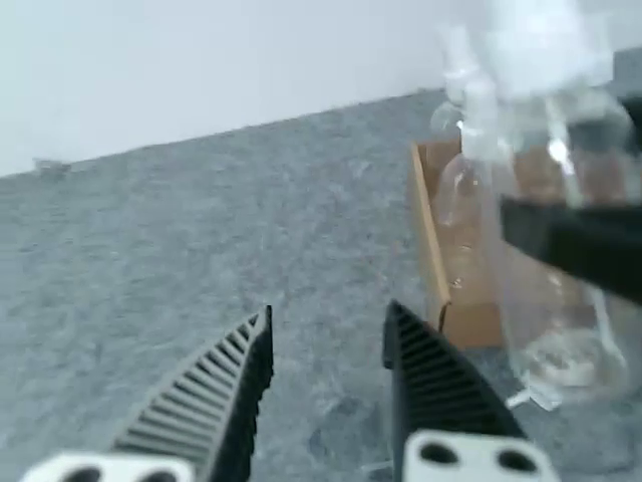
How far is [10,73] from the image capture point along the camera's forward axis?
43.4cm

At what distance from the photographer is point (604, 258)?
0.306ft

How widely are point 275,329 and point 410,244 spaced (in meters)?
0.111

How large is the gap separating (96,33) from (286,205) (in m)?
0.250

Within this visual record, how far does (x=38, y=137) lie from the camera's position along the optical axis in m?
0.473

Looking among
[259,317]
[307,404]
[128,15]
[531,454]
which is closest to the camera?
[531,454]

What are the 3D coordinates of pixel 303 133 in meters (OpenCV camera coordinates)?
(-0.016, -0.106, 0.432)

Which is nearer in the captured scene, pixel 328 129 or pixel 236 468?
pixel 236 468

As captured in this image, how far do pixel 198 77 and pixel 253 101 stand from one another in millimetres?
58

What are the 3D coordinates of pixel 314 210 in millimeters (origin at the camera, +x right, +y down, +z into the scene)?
(-5, -26, 350)

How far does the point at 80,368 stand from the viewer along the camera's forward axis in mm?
285

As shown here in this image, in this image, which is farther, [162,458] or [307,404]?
[307,404]

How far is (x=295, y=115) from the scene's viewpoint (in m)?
0.479

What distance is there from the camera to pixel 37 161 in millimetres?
484

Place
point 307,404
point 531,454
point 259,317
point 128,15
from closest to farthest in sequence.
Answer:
point 531,454, point 259,317, point 307,404, point 128,15

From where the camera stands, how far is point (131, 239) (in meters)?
0.355

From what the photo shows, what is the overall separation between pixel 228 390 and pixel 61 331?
264 millimetres

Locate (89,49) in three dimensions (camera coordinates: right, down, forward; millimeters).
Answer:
(-217, -183, 427)

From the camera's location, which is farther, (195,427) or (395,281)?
(395,281)

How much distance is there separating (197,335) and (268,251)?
77 millimetres

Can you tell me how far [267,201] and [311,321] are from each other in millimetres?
122

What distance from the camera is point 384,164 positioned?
1.255 feet

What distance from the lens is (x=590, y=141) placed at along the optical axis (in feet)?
0.416
